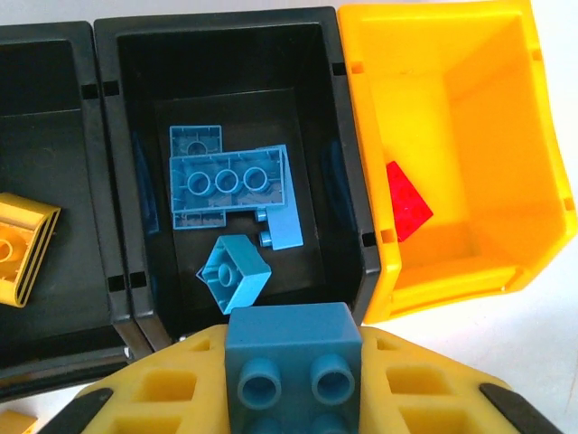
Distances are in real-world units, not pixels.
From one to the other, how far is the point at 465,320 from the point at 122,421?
27.1cm

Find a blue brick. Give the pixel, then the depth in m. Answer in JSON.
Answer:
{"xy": [293, 348], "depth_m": 0.072}

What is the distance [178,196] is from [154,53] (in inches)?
2.99

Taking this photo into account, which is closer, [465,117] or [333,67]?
[333,67]

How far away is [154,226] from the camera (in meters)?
0.185

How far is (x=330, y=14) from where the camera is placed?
0.184m

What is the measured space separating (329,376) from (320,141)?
160mm

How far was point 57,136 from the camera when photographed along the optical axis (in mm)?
228

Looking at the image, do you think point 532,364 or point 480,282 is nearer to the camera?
point 480,282

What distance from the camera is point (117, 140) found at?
0.528 feet

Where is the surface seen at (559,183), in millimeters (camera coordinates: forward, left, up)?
(200, -154, 19)

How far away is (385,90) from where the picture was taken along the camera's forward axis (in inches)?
10.47

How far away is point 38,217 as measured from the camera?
0.669ft

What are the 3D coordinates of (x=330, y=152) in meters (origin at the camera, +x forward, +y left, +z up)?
(0.198, -0.023, 0.036)

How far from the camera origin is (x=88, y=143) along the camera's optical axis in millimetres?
160

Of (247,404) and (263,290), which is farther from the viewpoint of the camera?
(263,290)

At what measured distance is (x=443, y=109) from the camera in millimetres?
273

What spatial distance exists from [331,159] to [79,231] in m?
0.166
